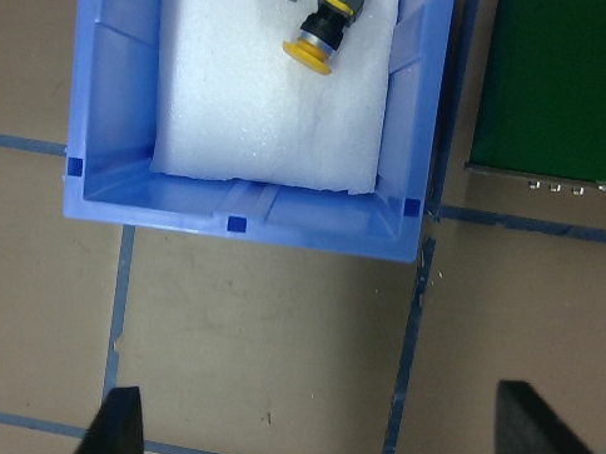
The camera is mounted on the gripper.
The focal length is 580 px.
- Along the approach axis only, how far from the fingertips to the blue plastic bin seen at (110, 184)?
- 0.208 m
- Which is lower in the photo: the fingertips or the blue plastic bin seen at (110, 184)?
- the fingertips
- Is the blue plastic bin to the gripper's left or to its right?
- left
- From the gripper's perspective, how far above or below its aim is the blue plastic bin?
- up 0.038 m
